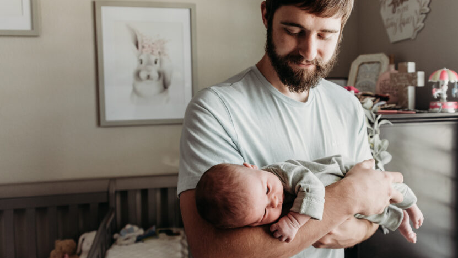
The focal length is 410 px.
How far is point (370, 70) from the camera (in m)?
2.338
